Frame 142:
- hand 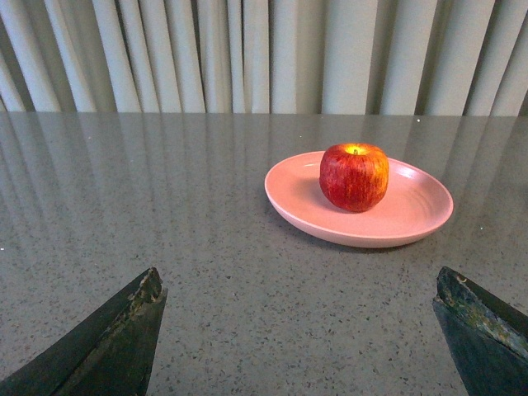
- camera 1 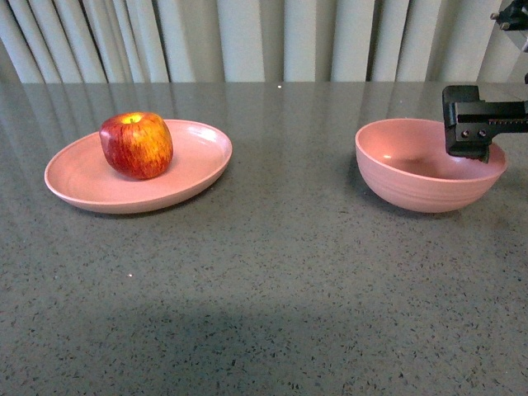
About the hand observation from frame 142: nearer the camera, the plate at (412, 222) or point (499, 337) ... point (499, 337)
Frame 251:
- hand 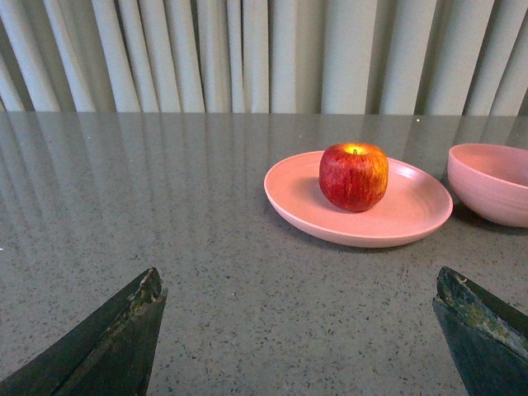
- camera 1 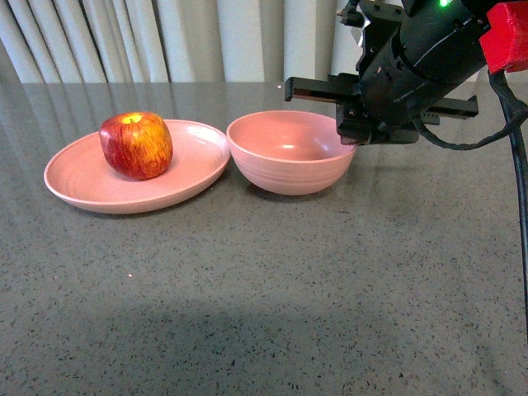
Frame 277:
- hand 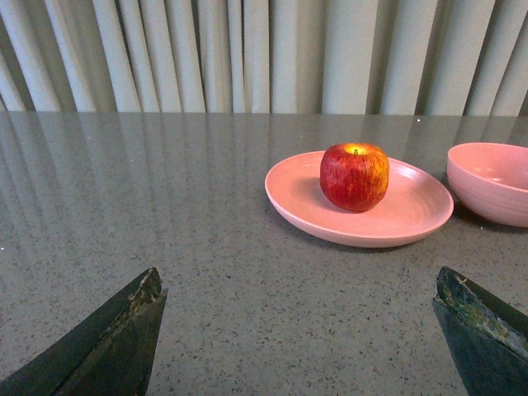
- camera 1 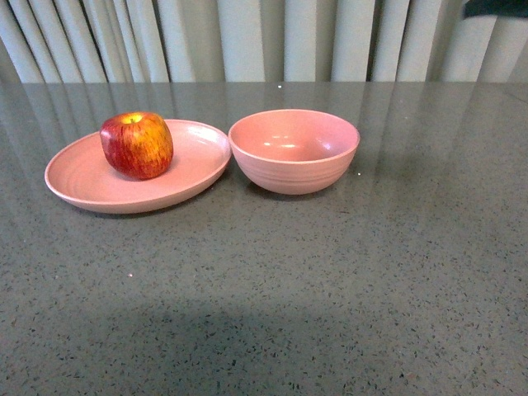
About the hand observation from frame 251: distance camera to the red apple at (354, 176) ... 31 cm
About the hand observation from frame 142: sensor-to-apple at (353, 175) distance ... 31 cm
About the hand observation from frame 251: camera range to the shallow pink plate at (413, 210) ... 35 cm
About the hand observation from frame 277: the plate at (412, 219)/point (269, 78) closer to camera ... the plate at (412, 219)
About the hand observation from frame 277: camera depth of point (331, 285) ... 26 cm
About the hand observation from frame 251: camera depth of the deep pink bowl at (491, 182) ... 30 cm
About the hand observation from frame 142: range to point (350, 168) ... 31 cm
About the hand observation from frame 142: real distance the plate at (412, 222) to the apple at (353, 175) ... 8 cm
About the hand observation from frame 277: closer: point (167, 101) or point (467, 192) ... point (467, 192)
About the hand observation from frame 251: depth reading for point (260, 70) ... 67 cm
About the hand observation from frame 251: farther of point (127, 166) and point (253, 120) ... point (253, 120)
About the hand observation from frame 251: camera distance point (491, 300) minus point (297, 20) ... -55 cm
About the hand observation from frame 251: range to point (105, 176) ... 44 cm
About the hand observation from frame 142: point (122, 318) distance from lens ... 8 cm
